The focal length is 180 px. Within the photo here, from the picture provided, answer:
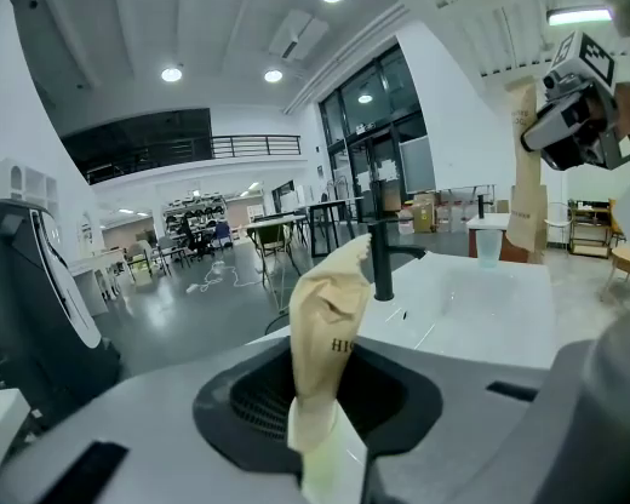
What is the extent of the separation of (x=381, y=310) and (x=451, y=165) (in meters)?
4.062

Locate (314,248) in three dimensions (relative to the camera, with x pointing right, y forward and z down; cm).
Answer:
(-0.8, 266.0, -4.4)

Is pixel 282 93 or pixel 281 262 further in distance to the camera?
pixel 282 93

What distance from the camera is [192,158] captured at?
497.0 cm

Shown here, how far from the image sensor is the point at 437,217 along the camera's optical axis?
302.3 centimetres

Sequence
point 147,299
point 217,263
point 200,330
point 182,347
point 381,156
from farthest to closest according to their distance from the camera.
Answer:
1. point 381,156
2. point 217,263
3. point 147,299
4. point 200,330
5. point 182,347

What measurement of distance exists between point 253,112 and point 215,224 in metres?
4.374

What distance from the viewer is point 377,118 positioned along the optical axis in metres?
4.215

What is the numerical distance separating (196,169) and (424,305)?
21.082 feet

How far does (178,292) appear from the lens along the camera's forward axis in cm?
208.9

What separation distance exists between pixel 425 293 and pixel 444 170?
156.21 inches

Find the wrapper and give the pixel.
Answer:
(326, 314)

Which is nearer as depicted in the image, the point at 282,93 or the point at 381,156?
the point at 381,156

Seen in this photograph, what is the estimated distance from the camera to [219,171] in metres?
5.107

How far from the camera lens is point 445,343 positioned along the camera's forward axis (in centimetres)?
25.6

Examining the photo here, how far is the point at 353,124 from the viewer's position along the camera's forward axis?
4.955 metres

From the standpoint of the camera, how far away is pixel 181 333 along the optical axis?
1.178 meters

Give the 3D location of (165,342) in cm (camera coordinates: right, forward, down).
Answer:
(-112.4, 106.7, 69.5)
